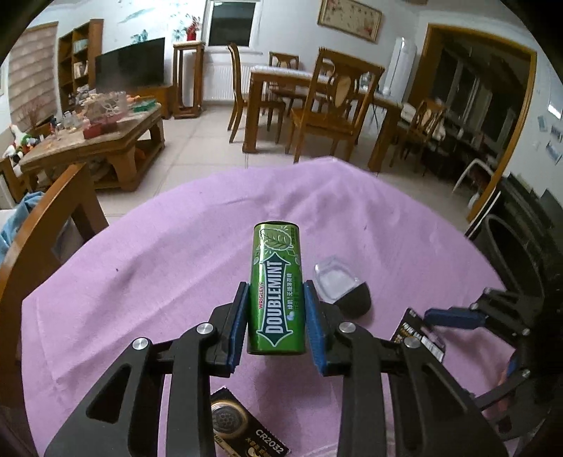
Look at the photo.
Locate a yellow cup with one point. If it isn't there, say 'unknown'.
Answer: unknown
